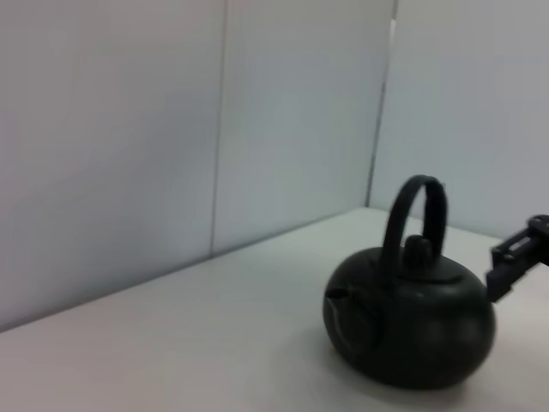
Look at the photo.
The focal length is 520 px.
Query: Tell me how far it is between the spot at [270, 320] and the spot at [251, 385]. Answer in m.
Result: ~0.107 m.
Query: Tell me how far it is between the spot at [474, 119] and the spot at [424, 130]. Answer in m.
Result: ~0.083 m.
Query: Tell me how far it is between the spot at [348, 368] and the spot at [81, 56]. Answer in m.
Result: ~0.344 m.
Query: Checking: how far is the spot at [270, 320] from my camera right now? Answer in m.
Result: ~0.494 m.
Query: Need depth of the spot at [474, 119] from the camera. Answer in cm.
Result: ~83.9 cm.
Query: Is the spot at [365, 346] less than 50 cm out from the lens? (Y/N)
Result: Y.
